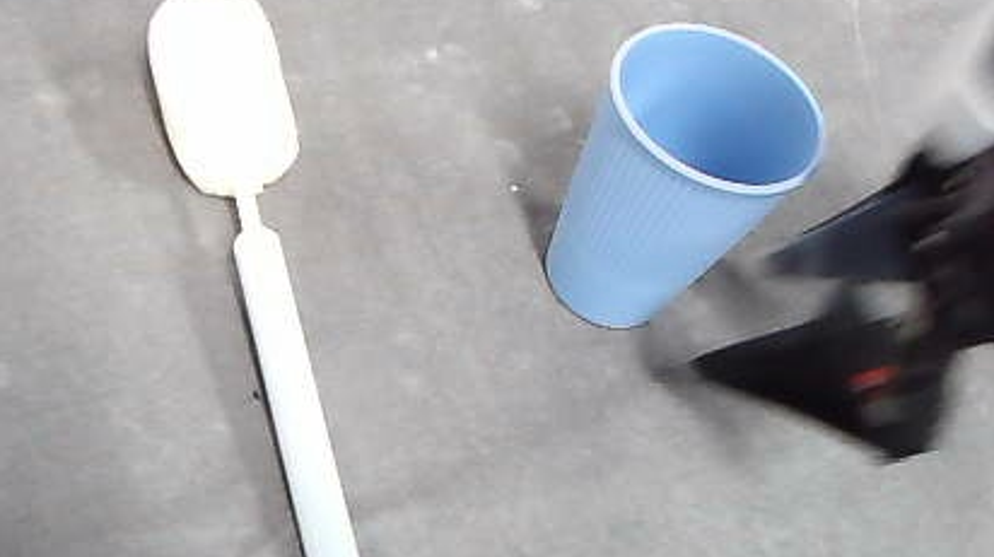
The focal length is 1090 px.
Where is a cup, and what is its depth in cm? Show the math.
Pixel: (708, 129)
Edge pixels: (642, 321), (741, 36)
Apparent size = √((741 − 642)² + (321 − 36)²) = 302 px
Real size ≈ 11.8 cm
Distance = focal length × real size ÷ apparent size = 1090 × 11.8 ÷ 302 = 42.6 cm
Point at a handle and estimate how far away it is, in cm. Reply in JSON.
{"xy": [317, 490], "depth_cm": 39.9}
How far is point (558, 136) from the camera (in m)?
0.537
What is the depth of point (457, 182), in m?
0.509
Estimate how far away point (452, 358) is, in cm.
45.2
